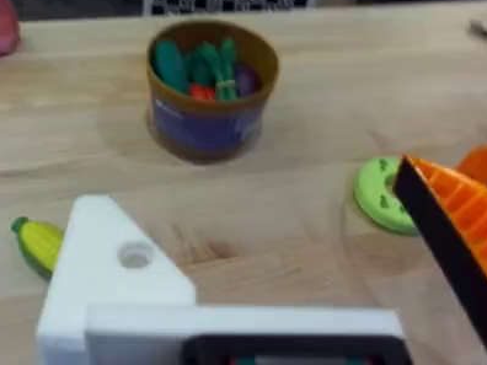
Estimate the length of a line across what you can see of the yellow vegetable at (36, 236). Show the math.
Real span ~ 3.8 cm
Opposite edges: (27, 264), (41, 222)
Span in the image = sqrt((41 - 27)**2 + (264 - 222)**2) = 44 px
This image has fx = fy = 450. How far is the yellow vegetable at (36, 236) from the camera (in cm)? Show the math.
Distance from the camera = focal length * real span / span in the image = 450 * 3.8 / 44 = 38.9 cm
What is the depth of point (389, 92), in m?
0.605
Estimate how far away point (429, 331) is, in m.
0.382
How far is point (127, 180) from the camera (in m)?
0.471
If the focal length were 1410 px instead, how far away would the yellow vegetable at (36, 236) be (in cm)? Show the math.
Distance from the camera = focal length * real span / span in the image = 1410 * 3.8 / 44 = 121.8 cm
